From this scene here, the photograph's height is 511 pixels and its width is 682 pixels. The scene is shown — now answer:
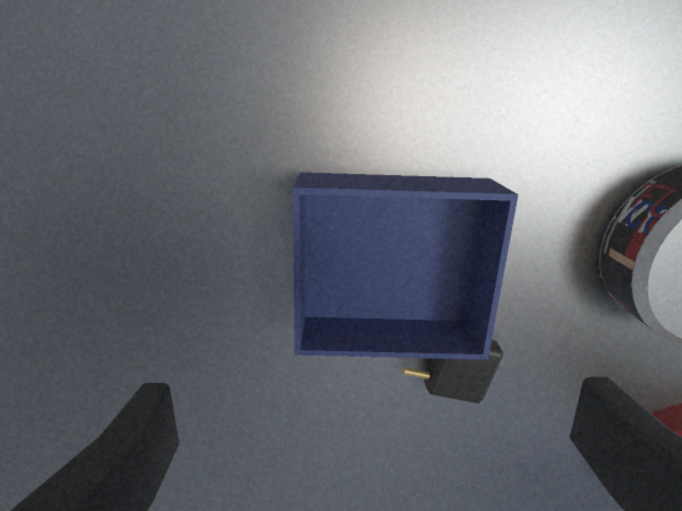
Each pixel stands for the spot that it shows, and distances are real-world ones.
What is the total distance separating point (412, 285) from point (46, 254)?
19.1 cm

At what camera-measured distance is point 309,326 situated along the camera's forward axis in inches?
8.79

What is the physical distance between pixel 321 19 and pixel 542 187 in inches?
5.12

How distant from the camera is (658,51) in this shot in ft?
0.62

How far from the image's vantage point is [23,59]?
7.43 inches

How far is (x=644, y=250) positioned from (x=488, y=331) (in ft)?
0.25

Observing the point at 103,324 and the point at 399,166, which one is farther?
the point at 103,324

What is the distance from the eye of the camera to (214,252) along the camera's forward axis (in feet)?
0.73

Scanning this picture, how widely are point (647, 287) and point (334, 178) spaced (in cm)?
14.9

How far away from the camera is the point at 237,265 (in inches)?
8.86

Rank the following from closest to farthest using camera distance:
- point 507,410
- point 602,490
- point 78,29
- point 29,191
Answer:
1. point 78,29
2. point 29,191
3. point 507,410
4. point 602,490

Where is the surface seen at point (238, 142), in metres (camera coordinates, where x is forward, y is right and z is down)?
(0.202, -0.048, -0.053)

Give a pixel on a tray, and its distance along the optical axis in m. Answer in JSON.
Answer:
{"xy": [398, 264], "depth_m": 0.222}

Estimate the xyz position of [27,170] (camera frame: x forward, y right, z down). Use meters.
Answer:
(0.206, -0.151, -0.041)

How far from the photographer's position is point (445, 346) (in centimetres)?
21.0

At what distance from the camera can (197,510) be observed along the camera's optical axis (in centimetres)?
28.9

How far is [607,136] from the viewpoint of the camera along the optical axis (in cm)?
20.3

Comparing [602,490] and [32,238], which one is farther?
[602,490]

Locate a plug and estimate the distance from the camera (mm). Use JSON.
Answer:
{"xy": [460, 376], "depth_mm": 235}
